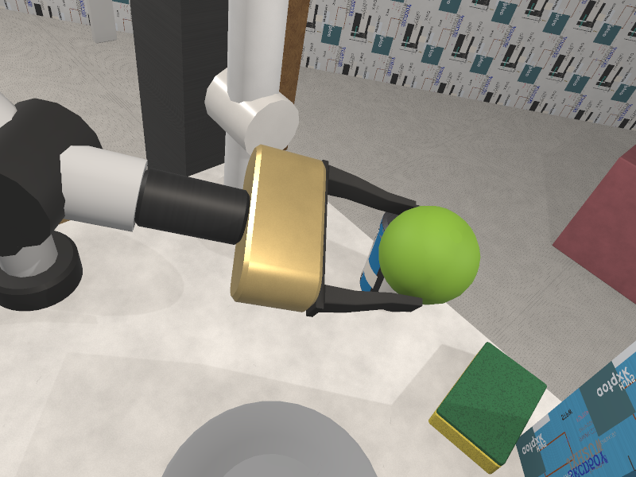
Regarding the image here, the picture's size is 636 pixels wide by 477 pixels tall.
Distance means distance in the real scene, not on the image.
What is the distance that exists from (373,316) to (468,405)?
14.1 cm

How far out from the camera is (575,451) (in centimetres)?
38.6

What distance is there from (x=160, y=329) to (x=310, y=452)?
0.639 feet

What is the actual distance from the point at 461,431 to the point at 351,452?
10.6 centimetres

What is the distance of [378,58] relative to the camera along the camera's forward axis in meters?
2.669

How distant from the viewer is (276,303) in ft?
1.104

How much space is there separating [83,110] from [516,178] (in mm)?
2021

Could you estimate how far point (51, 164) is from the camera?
292mm

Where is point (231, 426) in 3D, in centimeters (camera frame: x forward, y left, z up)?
(41.7, 7.6, -16.5)

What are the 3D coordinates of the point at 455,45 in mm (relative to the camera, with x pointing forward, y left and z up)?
(2593, -750, 1048)

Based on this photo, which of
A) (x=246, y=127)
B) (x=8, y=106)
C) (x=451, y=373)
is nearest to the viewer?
(x=8, y=106)

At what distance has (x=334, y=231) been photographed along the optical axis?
633 millimetres

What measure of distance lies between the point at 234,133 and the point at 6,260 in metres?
0.247

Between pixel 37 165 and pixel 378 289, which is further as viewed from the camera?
pixel 378 289

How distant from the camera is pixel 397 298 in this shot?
36.8 cm

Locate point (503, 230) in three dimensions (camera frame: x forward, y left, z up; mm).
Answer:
(2021, -787, 32)

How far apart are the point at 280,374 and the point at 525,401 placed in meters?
0.244

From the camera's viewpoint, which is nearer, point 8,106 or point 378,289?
point 8,106

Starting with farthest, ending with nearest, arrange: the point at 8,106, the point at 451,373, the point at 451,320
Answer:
the point at 451,320
the point at 451,373
the point at 8,106

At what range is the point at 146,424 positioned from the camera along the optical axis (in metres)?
0.423

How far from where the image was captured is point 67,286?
486 mm

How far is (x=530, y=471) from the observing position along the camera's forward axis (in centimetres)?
44.0
